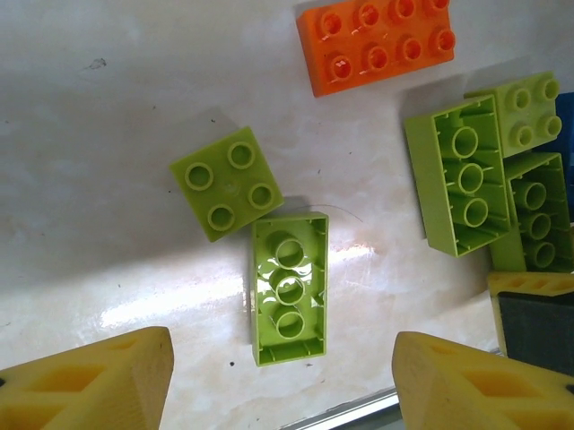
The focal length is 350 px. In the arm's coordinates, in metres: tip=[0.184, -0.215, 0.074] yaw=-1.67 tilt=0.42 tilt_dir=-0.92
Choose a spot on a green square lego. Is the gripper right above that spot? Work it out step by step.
Green square lego: at (226, 179)
Going straight down, the gripper lands at: (238, 272)
Offset right in the picture ≈ -0.007 m
Offset up in the picture ≈ 0.041 m
Picture right, in the arm's axes = (cos(yaw), sin(yaw)) = (cos(-1.67), sin(-1.67)) = (-0.099, -0.995)
Picture up, in the arm's axes = (-sin(yaw), cos(yaw)) = (0.995, -0.099)
Move = offset right * picture right + offset up * picture up = -0.007 * (-0.099, -0.995) + 0.041 * (0.995, -0.099) = (0.041, 0.003) m
New position = tip + move = (0.184, -0.215) + (0.041, 0.003) = (0.225, -0.212) m
Distance to move = sqrt(0.041^2 + 0.003^2) = 0.041 m
Lined up (within 0.02 m)? 0.041 >= 0.02, so no
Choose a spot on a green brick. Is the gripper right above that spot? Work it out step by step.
Green brick: at (290, 244)
Going straight down, the gripper lands at: (238, 272)
Offset right in the picture ≈ 0.019 m
Offset up in the picture ≈ 0.015 m
Picture right, in the arm's axes = (cos(yaw), sin(yaw)) = (cos(-1.67), sin(-1.67)) = (-0.099, -0.995)
Picture up, in the arm's axes = (-sin(yaw), cos(yaw)) = (0.995, -0.099)
Move = offset right * picture right + offset up * picture up = 0.019 * (-0.099, -0.995) + 0.015 * (0.995, -0.099) = (0.013, -0.020) m
New position = tip + move = (0.184, -0.215) + (0.013, -0.020) = (0.197, -0.235) m
Distance to move = sqrt(0.013^2 + (-0.020)^2) = 0.024 m
Lined up (within 0.02 m)? 0.024 >= 0.02, so no
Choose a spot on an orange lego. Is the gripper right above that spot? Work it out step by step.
Orange lego: at (357, 44)
Going straight down, the gripper lands at: (238, 272)
Offset right in the picture ≈ 0.046 m
Offset up in the picture ≈ 0.094 m
Picture right, in the arm's axes = (cos(yaw), sin(yaw)) = (cos(-1.67), sin(-1.67)) = (-0.099, -0.995)
Picture up, in the arm's axes = (-sin(yaw), cos(yaw)) = (0.995, -0.099)
Move = offset right * picture right + offset up * picture up = 0.046 * (-0.099, -0.995) + 0.094 * (0.995, -0.099) = (0.089, -0.055) m
New position = tip + move = (0.184, -0.215) + (0.089, -0.055) = (0.273, -0.270) m
Distance to move = sqrt(0.089^2 + (-0.055)^2) = 0.105 m
Lined up (within 0.02 m)? 0.105 >= 0.02, so no
